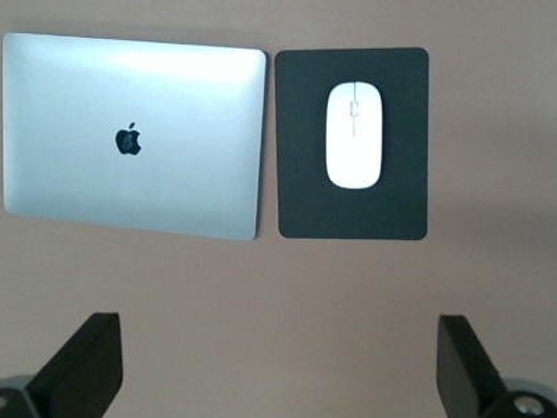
Prompt: To start with the leftmost of the two items in the image, which should the arm pick up, the silver laptop or the white mouse?
Response: the silver laptop

Prompt: If a lidar swept both from the same distance, which of the white mouse or the silver laptop would it hit with fewer beams?
Response: the white mouse

Prompt: If I'm setting the white mouse down, will it need less room than the silver laptop?
Response: yes

Prompt: If the white mouse tows the silver laptop behind it, which way is the pair heading in the image, left or right?
Response: right

